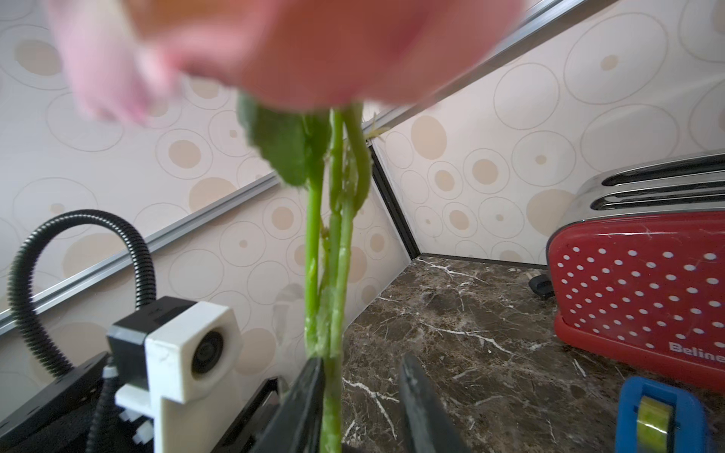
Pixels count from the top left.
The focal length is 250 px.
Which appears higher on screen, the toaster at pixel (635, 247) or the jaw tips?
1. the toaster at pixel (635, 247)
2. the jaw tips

1

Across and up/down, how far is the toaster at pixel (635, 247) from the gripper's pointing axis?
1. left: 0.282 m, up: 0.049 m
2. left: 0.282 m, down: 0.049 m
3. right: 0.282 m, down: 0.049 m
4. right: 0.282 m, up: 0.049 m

3

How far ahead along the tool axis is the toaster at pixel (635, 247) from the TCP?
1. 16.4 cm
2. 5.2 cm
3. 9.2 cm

1

